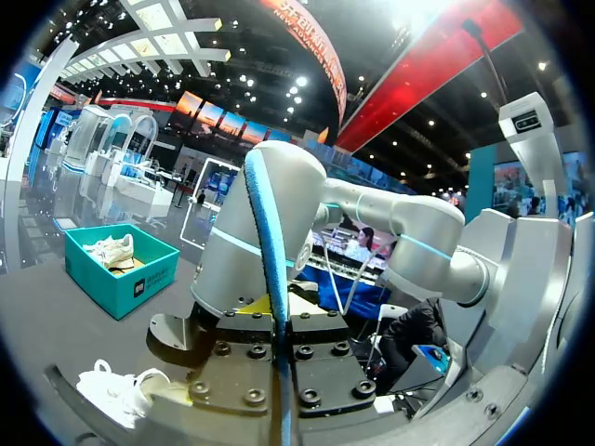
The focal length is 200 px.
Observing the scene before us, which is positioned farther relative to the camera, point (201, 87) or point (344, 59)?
point (201, 87)

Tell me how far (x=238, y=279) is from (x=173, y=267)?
0.64 m

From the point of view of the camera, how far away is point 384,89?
3.03m

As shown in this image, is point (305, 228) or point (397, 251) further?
point (397, 251)

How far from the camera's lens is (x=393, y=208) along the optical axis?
14.14 inches

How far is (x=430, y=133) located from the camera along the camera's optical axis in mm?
3876

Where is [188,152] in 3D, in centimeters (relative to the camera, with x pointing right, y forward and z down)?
(-346.7, 572.7, -235.5)

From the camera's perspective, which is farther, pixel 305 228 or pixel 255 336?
pixel 305 228

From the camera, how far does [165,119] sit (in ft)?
17.26

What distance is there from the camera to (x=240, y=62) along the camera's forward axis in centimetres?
406.5

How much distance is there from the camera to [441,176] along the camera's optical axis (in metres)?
5.16

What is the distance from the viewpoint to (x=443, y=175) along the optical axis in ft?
16.59

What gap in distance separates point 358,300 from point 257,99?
6396 millimetres

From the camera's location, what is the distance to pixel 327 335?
7.7cm

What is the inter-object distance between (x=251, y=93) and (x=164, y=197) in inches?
166.07

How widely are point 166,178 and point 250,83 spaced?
158.96 inches

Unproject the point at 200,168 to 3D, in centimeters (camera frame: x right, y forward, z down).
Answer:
(-300.8, 590.2, -179.1)
